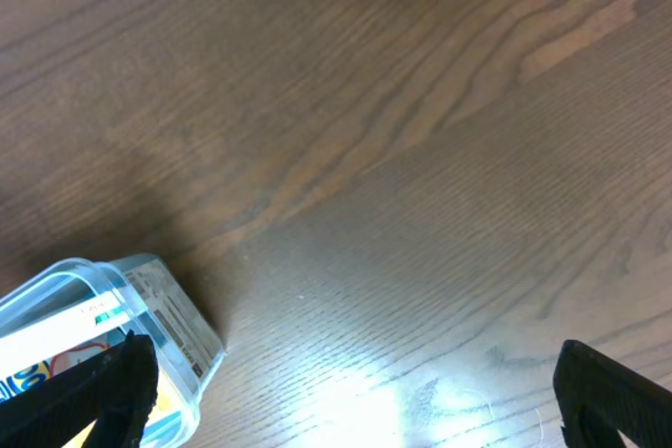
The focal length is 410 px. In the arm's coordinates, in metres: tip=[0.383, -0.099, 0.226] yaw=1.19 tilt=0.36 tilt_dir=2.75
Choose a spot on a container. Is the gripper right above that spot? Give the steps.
Container: at (132, 279)
Spot straight below the gripper: (354, 246)
Error right in the picture: about -0.154 m
Error up in the picture: about -0.017 m
Picture right, in the arm's axes = (cos(yaw), sin(yaw)) = (cos(1.19), sin(1.19)) = (0.372, 0.928)
Picture up, in the arm's axes = (-sin(yaw), cos(yaw)) = (-0.928, 0.372)
Move = error right * picture right + error up * picture up = -0.154 * (0.372, 0.928) + (-0.017) * (-0.928, 0.372) = (-0.042, -0.149) m
Target = tip + move = (0.383, -0.099) + (-0.042, -0.149) = (0.341, -0.248) m
Length of the move = sqrt((-0.042)^2 + (-0.149)^2) = 0.155 m
Lined up (within 0.02 m)? 0.155 >= 0.02, so no
